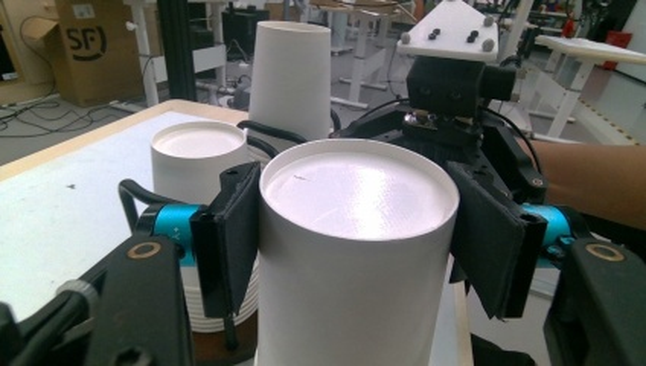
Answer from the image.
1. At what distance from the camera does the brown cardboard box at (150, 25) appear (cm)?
200.2 cm or so.
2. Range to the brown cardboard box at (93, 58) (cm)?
It's 214.4 cm away.
